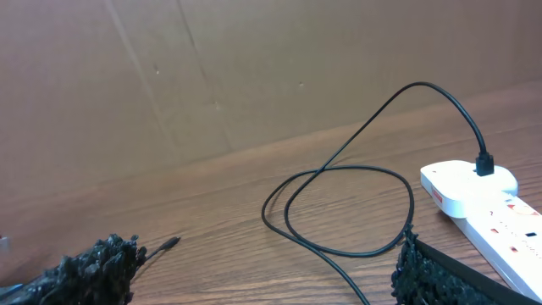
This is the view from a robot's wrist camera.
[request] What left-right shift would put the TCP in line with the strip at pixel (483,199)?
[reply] right: 207 mm
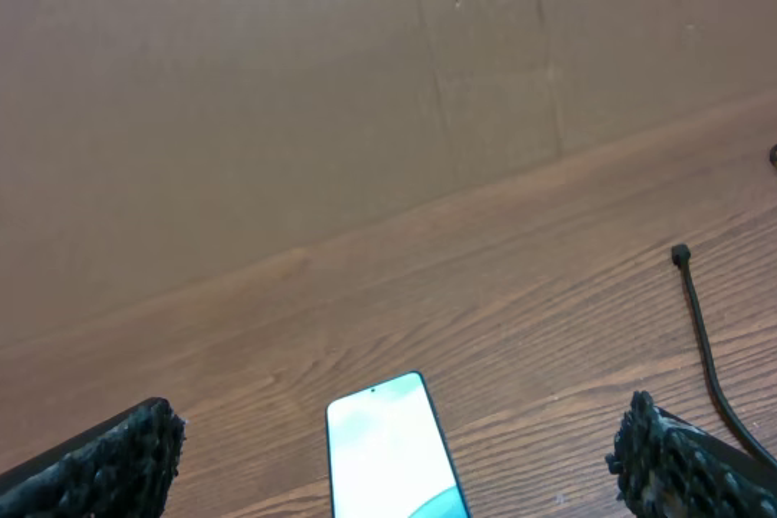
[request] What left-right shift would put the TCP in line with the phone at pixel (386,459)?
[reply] left: 12 mm
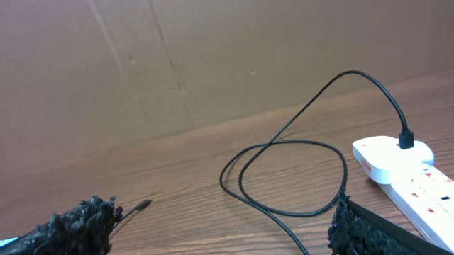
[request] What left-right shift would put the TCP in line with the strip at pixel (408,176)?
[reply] right: 216 mm
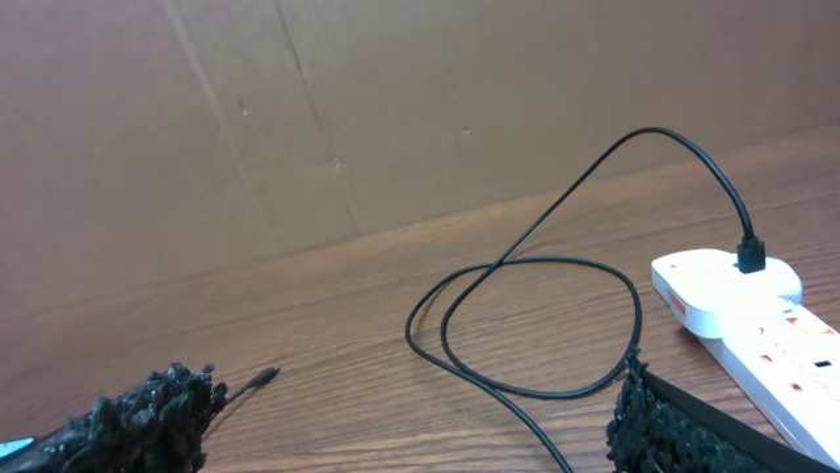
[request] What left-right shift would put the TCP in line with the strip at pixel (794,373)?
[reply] right: 216 mm
